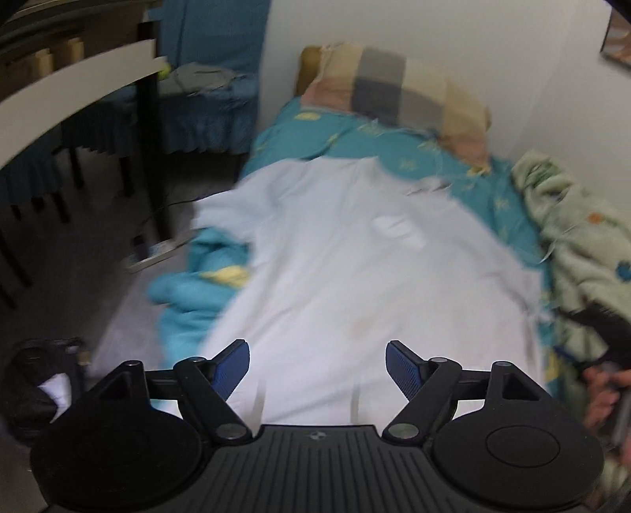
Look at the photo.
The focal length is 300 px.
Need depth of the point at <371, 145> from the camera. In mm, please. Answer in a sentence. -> Measured from the camera, the point at <371, 145> is 723 mm away.
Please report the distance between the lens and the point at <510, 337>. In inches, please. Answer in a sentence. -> The point at <510, 337> sits 15.1 in from the camera.
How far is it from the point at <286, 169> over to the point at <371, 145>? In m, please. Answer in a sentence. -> A string stretched from the point at <286, 169> to the point at <371, 145> would measure 0.317 m.
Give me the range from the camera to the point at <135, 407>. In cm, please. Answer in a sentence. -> In camera coordinates, the point at <135, 407> has a depth of 6.1 cm.
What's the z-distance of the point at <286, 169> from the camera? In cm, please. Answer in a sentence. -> The point at <286, 169> lies at roughly 52.6 cm from the camera.
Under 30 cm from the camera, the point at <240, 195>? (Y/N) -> N
